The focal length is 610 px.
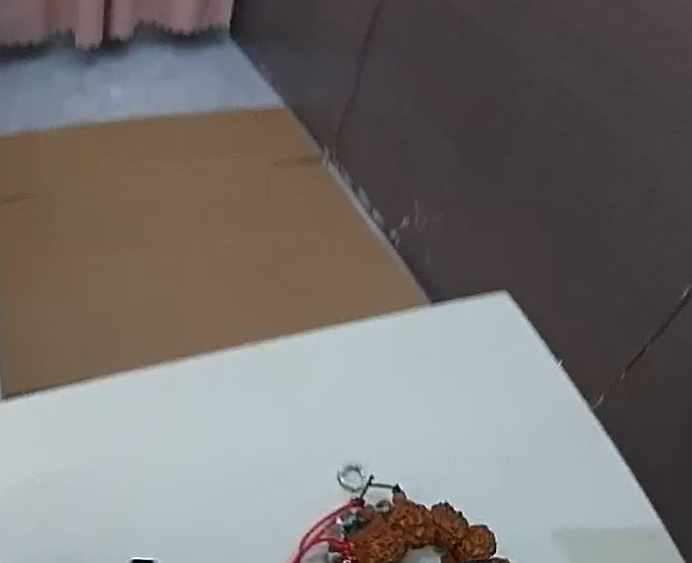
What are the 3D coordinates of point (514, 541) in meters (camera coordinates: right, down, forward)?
(0.080, 0.116, 0.253)

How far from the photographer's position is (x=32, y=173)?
3.410 ft

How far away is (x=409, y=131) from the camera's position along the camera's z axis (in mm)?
1013

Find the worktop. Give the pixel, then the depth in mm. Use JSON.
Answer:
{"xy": [203, 439], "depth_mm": 253}

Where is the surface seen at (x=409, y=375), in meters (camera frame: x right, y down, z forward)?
(0.033, 0.048, 0.308)

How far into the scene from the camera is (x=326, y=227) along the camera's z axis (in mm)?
1101

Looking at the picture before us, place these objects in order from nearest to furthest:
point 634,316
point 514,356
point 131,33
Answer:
point 514,356, point 634,316, point 131,33

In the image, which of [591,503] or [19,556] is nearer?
[19,556]

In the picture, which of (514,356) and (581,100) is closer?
(514,356)

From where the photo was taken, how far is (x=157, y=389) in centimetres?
26.5

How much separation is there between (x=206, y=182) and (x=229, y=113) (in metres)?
0.283

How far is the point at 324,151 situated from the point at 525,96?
22.73 inches

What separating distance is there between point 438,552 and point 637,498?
135 mm

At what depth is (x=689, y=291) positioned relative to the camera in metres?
0.601

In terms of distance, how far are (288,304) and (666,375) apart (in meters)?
0.559

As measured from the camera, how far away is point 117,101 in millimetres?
1285

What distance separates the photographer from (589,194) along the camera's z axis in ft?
2.334

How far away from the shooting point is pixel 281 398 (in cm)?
27.9
